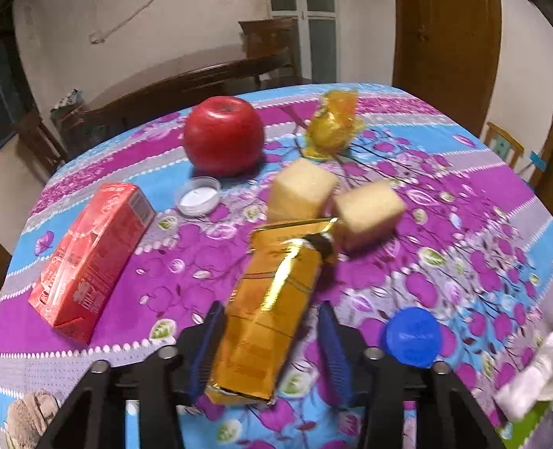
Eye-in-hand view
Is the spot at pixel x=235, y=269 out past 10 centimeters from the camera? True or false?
true
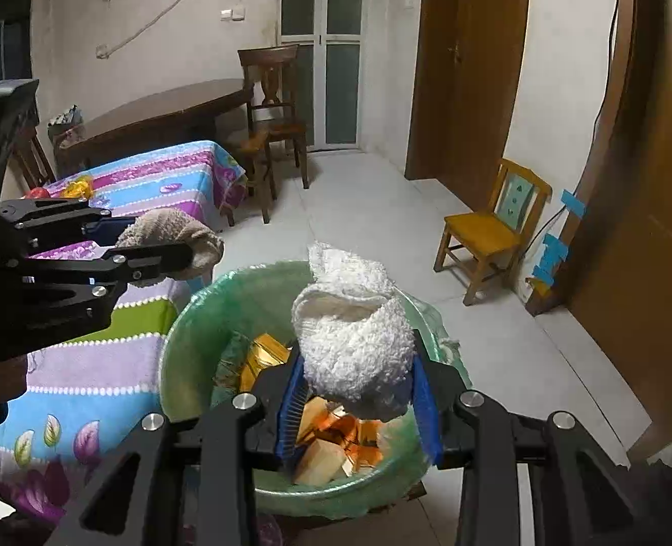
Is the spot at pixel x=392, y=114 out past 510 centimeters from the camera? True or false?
false
